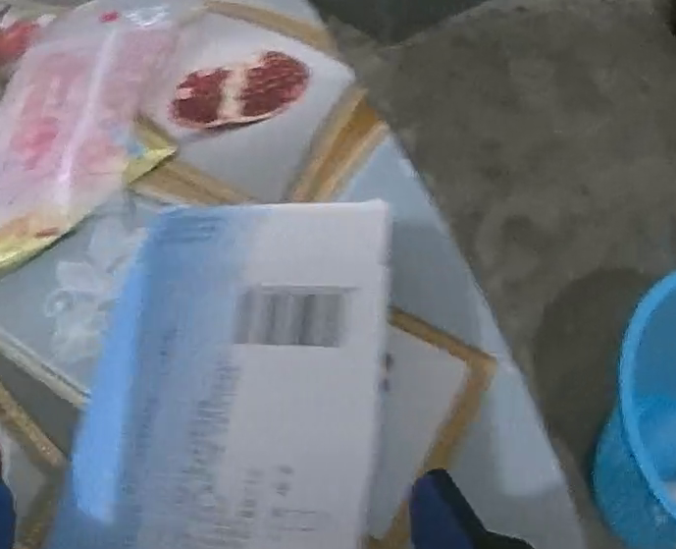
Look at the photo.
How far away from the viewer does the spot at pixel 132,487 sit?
0.122 meters
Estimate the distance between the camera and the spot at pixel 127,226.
0.215 meters
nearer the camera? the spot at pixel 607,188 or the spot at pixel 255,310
The spot at pixel 255,310
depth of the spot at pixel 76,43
0.256 meters
